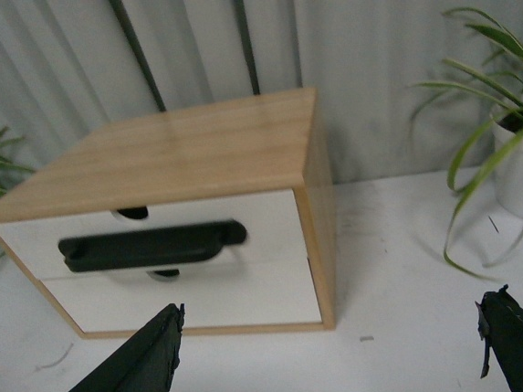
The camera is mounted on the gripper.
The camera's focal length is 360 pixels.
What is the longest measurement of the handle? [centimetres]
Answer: 18.0 centimeters
